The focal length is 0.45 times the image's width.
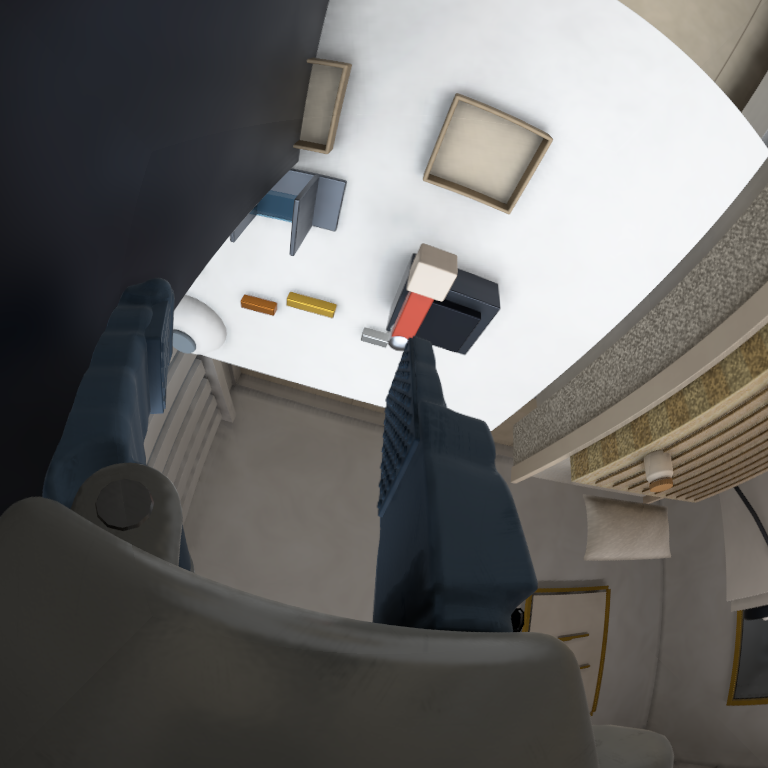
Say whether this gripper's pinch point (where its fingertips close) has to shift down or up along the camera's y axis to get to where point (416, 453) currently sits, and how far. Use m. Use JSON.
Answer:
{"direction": "down", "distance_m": 0.023}

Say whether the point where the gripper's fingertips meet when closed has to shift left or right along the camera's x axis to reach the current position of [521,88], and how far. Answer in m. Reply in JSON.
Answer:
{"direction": "right", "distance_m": 0.110}

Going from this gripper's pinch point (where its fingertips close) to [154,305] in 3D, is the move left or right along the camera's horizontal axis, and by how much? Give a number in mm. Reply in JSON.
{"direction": "left", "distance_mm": 83}

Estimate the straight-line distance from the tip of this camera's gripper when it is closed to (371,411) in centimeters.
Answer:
212.0

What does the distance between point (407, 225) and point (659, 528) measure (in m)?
1.35

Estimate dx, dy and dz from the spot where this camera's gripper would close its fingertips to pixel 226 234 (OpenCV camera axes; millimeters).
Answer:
(-115, -98, 63)

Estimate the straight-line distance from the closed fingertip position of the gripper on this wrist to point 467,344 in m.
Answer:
0.30

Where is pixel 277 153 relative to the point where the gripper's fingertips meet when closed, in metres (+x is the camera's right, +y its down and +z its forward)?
(-0.094, -0.185, 0.088)

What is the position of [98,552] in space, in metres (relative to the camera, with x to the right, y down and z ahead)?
(-0.031, 0.018, 0.025)

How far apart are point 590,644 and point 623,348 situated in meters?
2.36

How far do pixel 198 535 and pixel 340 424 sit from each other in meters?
1.13

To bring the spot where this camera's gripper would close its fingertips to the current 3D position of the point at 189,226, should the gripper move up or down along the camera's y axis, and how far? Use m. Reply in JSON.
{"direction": "up", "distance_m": 0.081}

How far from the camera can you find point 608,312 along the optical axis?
0.38m

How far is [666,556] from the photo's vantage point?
0.90 meters

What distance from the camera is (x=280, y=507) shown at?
1831mm

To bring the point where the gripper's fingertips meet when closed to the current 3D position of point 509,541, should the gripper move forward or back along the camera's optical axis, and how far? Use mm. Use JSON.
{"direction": "back", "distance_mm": 90}

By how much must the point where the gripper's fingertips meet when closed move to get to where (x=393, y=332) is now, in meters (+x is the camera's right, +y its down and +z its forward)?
(0.005, -0.046, 0.204)

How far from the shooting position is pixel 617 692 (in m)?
1.51

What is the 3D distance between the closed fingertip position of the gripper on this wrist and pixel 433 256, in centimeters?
16.3

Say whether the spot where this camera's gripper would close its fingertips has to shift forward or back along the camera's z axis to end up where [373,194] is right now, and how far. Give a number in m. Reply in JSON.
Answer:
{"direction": "forward", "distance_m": 0.172}
